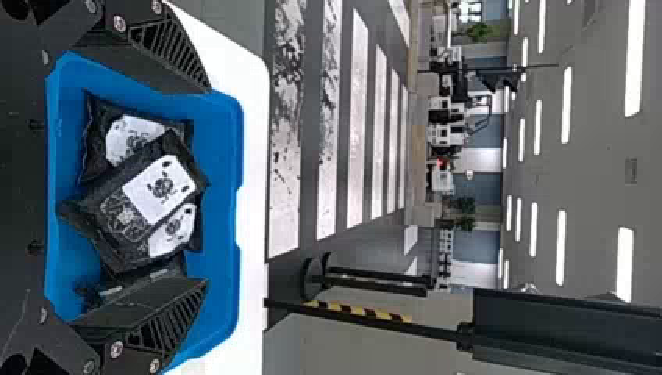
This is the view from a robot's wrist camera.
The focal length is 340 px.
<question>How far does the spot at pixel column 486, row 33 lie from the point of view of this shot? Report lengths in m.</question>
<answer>9.66 m</answer>
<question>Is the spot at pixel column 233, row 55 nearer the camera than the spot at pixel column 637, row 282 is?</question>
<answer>yes</answer>
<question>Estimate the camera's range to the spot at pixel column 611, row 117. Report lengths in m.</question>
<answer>3.98 m</answer>
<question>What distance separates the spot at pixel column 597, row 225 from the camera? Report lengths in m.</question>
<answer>4.21 m</answer>
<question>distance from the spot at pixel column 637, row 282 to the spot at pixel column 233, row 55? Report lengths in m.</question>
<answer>4.22 m</answer>
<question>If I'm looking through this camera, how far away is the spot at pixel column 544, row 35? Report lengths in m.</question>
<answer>7.01 m</answer>
